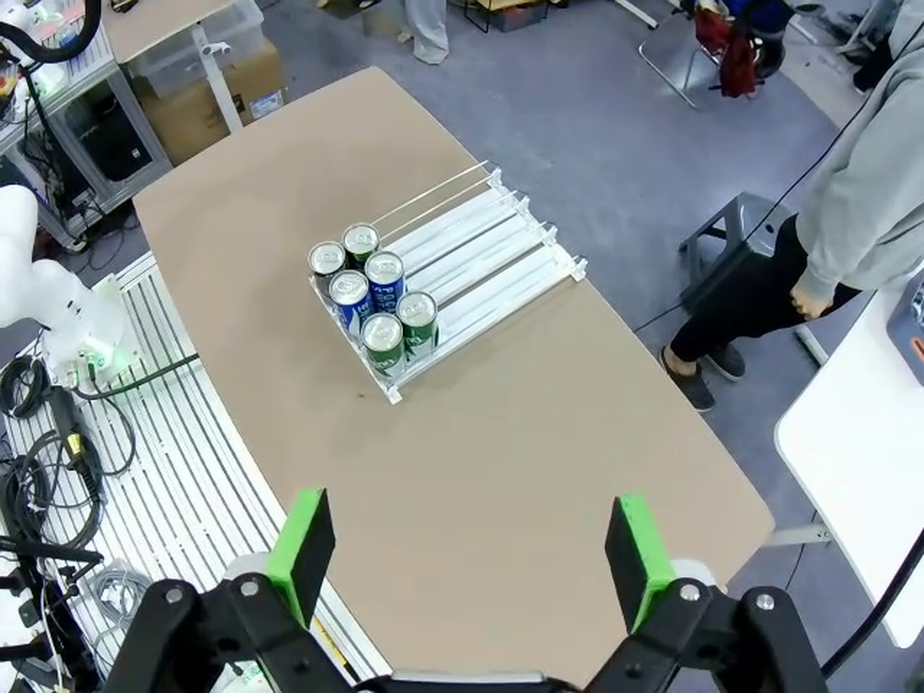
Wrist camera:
Would a 7 centimeters slot accommodate the green can located at (415, 311) widthwise?
Options: No | Yes
Yes

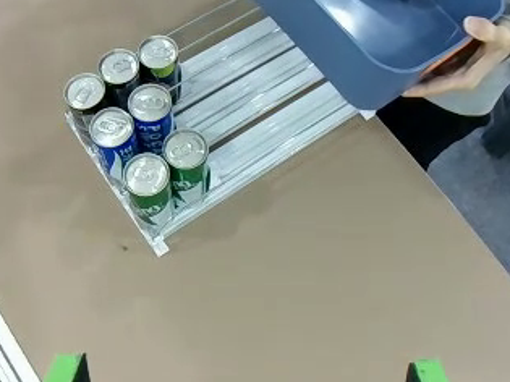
Would a 2 centimeters slot accommodate the blue can located at (114, 136) widthwise?
Options: Yes | No
No

